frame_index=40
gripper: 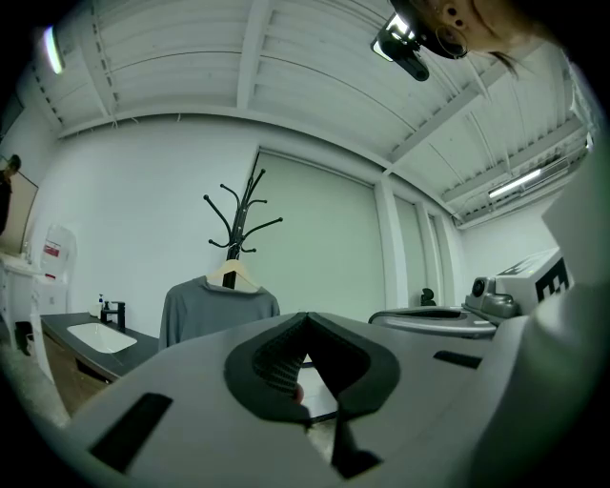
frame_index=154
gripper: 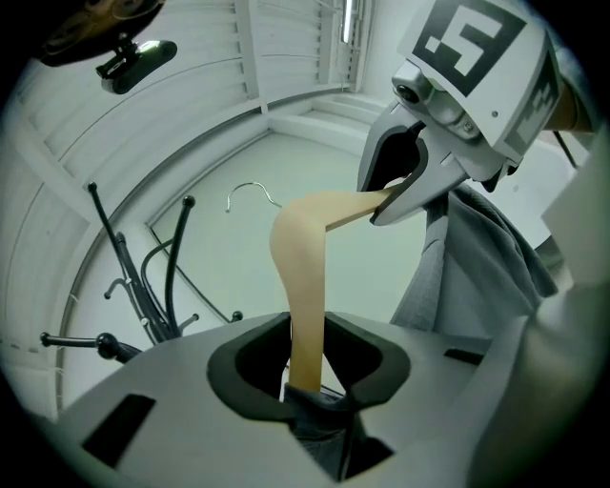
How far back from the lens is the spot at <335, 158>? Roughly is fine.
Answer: 1.2 m
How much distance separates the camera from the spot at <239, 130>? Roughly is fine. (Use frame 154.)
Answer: 1.2 m
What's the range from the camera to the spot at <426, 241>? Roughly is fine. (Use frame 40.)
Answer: 1.9 m
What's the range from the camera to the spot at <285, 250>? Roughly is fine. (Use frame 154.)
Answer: 0.1 m
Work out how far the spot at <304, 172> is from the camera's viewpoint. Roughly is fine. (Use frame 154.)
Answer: 1.0 m
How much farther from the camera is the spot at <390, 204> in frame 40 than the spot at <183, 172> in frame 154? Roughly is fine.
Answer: 0.8 m
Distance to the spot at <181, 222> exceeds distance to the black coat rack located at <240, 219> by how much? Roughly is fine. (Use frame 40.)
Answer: 0.2 m
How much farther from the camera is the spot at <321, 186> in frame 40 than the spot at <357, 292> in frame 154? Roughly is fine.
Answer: 0.9 m
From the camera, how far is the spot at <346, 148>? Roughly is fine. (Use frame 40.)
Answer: 1.5 m
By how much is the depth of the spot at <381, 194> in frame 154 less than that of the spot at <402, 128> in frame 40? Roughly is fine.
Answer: 1.1 m
